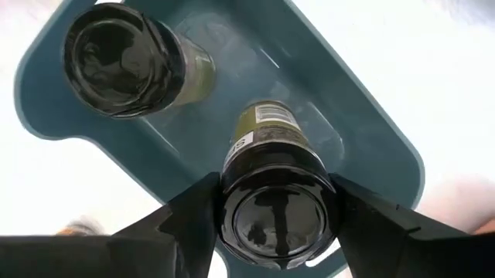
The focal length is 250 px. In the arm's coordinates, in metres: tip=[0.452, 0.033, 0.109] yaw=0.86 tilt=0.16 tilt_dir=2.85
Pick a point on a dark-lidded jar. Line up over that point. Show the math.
Dark-lidded jar: at (278, 204)
Where the gripper would land: (275, 183)
Offset right in the image ≈ 0.000 m
Offset up in the image ≈ 0.003 m
Image right, in the arm's axes = (cos(yaw), sin(yaw)) = (cos(0.86), sin(0.86)) = (0.652, 0.758)
Image up, in the arm's axes = (-sin(yaw), cos(yaw)) = (-0.758, 0.652)
Move = offset right · image right + offset up · image up = 0.000 · (0.652, 0.758) + 0.003 · (-0.758, 0.652) = (-0.002, 0.002) m
Goal = tip + move = (0.452, 0.033) + (-0.002, 0.002) = (0.450, 0.035) m
Distance to move = √((-0.002)² + 0.002²) = 0.003 m
Already lined up (within 0.02 m)? 0.003 < 0.02, so yes
